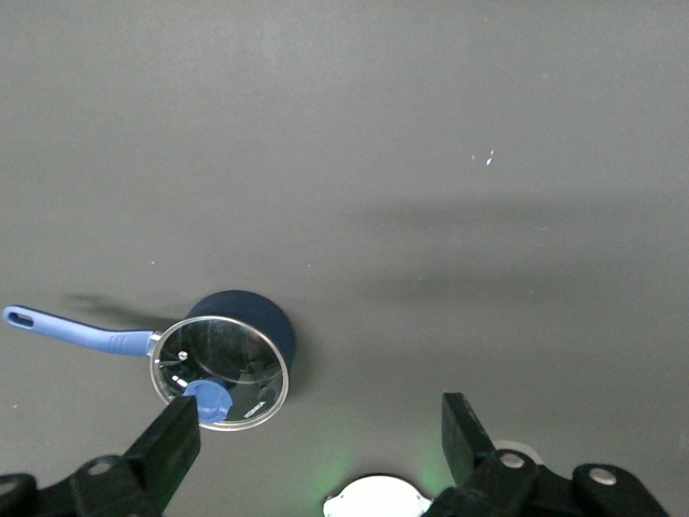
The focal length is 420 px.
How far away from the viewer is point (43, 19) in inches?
17.95

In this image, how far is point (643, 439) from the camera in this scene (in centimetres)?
62.2

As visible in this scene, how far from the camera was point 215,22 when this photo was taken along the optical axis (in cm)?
44.7

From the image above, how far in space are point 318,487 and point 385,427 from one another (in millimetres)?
173

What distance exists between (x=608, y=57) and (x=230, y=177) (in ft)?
1.45

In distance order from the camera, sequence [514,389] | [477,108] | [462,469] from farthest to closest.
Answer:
[514,389], [477,108], [462,469]

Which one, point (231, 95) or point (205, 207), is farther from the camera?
point (205, 207)

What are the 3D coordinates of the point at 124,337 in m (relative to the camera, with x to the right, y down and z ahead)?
(-0.275, 0.092, 0.510)

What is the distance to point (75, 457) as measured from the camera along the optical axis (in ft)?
2.28

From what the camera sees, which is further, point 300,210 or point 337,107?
point 300,210

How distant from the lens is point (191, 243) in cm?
54.5

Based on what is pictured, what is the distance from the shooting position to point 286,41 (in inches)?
17.75

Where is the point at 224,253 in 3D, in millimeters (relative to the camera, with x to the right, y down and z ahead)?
(-162, -12, 548)

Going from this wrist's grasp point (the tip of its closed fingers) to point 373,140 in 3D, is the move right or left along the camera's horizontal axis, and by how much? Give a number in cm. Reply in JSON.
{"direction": "right", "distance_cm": 3.9}

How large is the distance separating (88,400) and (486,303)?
2.029 feet

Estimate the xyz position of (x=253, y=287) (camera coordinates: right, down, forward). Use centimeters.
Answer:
(-12.8, 3.2, 56.4)

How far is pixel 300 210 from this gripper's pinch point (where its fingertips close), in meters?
0.38

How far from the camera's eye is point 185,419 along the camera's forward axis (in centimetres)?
13.9

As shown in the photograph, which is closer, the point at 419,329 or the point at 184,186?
the point at 184,186

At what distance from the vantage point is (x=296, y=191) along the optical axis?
1.679ft

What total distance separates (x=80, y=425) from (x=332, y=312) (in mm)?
466

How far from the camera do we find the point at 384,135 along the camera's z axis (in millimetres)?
482

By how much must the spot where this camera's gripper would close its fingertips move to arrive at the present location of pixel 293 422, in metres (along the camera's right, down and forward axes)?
(-0.075, 0.186, 0.483)

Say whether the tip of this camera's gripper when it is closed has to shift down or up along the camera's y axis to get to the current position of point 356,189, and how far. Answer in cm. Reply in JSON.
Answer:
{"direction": "up", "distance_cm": 15.2}

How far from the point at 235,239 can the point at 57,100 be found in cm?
25.9

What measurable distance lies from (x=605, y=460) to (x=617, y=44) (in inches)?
23.02

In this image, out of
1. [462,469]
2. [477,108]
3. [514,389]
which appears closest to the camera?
[462,469]
